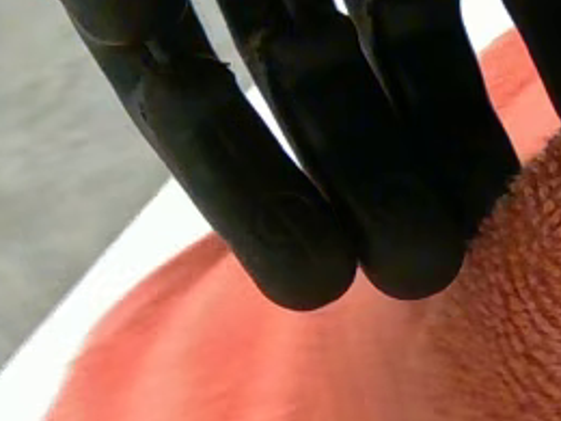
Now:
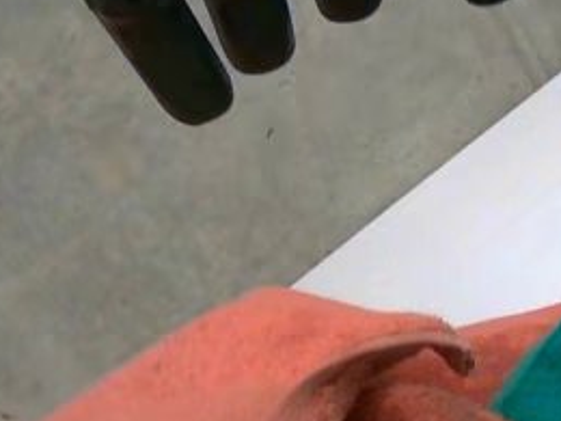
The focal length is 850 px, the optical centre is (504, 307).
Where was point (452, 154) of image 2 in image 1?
out of view
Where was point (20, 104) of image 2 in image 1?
out of view
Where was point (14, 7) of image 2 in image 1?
out of view
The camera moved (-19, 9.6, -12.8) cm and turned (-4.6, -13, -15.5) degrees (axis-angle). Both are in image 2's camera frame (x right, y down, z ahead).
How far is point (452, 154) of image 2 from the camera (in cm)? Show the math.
In image 1: out of view, so can't triangulate
Estimated depth ~ 67.9 cm
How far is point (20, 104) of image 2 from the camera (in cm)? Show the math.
In image 1: out of view, so can't triangulate
Estimated depth ~ 54.0 cm
